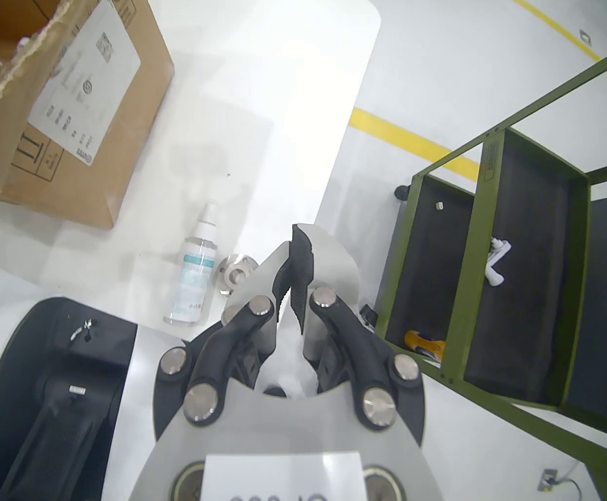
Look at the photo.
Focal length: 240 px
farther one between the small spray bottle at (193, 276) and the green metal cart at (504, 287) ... The green metal cart.
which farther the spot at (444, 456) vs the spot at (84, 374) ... The spot at (444, 456).
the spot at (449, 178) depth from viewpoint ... 113.8cm.
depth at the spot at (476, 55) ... 127.9cm.
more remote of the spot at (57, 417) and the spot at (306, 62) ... The spot at (57, 417).
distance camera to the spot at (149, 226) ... 28.3cm.
